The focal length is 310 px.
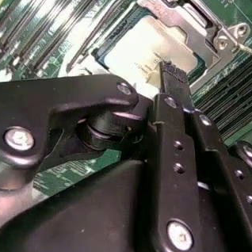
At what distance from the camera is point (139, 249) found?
2.56 inches

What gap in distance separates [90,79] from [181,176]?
48 mm

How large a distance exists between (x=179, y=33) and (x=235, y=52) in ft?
0.121

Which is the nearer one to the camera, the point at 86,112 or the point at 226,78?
the point at 86,112

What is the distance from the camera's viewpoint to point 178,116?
11.7 centimetres

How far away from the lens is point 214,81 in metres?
0.192

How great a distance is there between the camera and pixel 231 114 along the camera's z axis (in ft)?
0.674

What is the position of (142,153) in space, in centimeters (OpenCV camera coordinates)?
(0.5, 0.9, 10.0)

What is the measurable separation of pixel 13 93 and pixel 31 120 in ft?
0.037

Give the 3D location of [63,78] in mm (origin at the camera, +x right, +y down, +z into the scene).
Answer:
(-20, -16, 102)

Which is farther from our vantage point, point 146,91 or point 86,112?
point 146,91

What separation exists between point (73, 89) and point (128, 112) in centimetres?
2.2

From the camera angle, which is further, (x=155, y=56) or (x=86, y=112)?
(x=155, y=56)

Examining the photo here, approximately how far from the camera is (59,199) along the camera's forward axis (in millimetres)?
69

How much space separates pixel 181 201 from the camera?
2.91 inches

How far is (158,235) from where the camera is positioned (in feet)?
0.206

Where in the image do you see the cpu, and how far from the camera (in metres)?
[142,48], 0.173 metres

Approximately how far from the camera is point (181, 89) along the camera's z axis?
0.142 m
